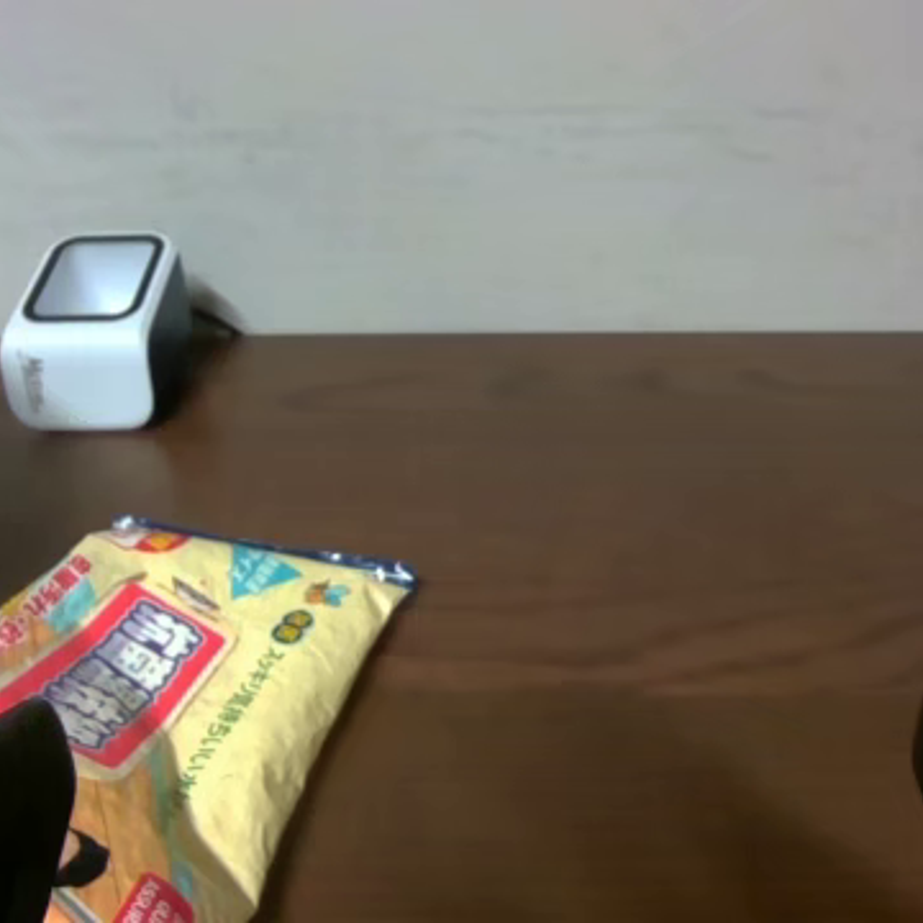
Input: right of the claw: the yellow snack bag at (185,639)?
Output: No.
